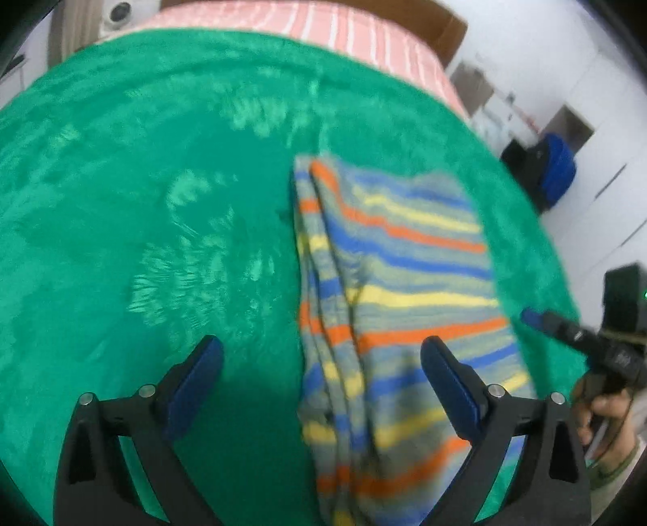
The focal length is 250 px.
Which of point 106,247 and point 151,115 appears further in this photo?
point 151,115

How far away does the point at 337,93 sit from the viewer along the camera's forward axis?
0.316 metres

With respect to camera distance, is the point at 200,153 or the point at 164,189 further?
the point at 200,153

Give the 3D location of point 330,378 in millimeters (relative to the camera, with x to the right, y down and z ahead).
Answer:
(6, 56, 118)

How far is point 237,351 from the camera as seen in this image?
11.4cm

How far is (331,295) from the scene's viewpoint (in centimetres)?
13.7

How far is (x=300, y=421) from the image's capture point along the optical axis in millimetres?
107

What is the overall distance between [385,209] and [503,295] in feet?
0.539

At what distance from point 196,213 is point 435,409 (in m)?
0.181

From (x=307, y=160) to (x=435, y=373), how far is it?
17.4 cm

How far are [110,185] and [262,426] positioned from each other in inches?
7.15

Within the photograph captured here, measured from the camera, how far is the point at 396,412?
109 mm

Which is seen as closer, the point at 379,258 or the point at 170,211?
the point at 170,211

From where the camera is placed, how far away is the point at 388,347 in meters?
0.129

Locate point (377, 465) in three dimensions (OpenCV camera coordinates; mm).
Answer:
(29, 100, 95)

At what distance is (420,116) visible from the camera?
407mm

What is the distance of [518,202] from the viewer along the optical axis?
404 mm

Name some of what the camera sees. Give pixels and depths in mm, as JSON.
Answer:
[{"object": "green blanket", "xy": [162, 242], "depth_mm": 124}]
